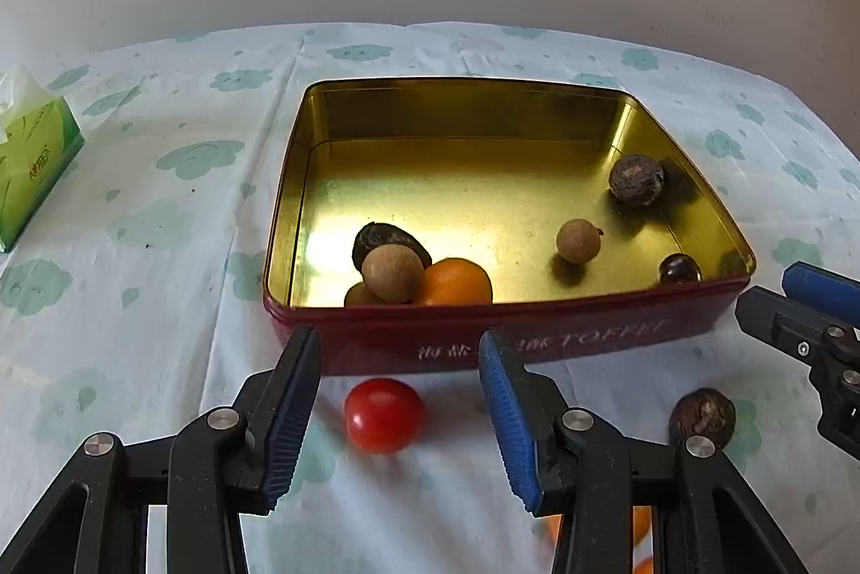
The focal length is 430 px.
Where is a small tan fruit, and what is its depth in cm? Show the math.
Pixel: (578, 240)
Edge pixels: (564, 261), (592, 223)
Span in pixels = sqrt((592 - 564)**2 + (261 - 223)**2) = 47 px
Real span ~ 2.5 cm
Depth = focal length * real span / span in pixels = 430 * 2.5 / 47 = 22.9 cm
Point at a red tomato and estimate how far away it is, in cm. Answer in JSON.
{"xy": [384, 415], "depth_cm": 14.6}
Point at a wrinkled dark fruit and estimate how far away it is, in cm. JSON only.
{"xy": [636, 180], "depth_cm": 24.5}
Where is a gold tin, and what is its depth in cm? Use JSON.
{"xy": [466, 87], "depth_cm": 28.0}
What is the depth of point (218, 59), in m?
0.414
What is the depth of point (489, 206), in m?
0.261
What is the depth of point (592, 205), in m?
0.265
